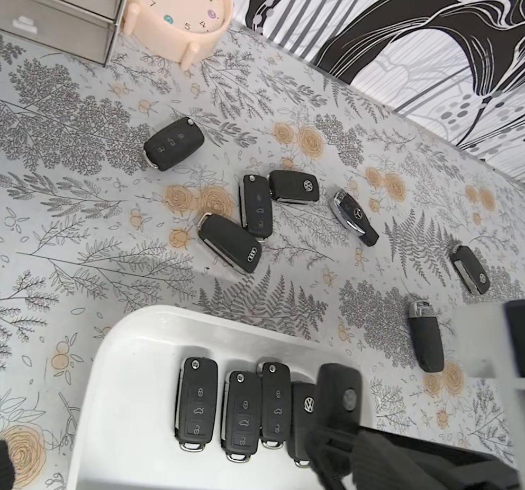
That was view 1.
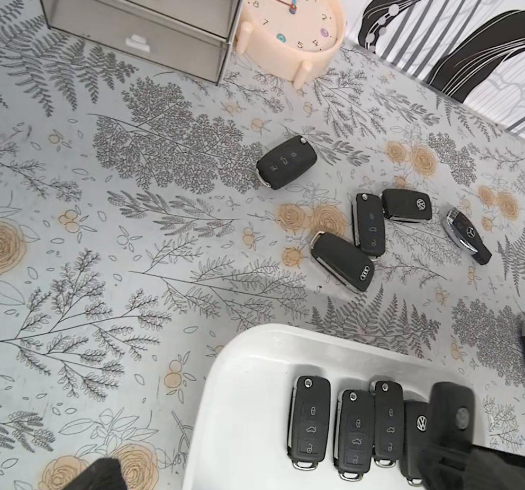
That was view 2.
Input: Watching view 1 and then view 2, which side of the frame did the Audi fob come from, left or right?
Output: left
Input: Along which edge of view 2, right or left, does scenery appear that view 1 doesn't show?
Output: left
